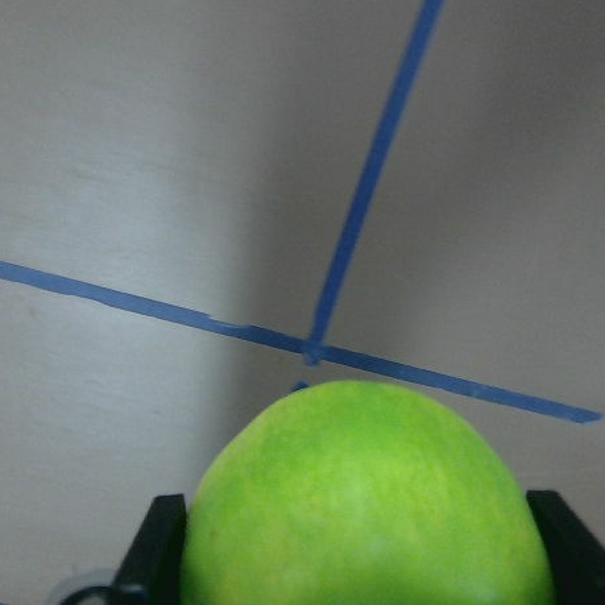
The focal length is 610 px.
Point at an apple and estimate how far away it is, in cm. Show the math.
Position in the image: (359, 493)
Edge pixels: (197, 492), (522, 492)
Size in pixels = 522 - 197 = 325 px
True size ≈ 7.6 cm
Depth = focal length · true size / size in pixels = 610 · 7.6 / 325 = 14.3 cm
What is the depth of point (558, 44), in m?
0.31
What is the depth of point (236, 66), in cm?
30.9
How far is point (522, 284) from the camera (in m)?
0.35
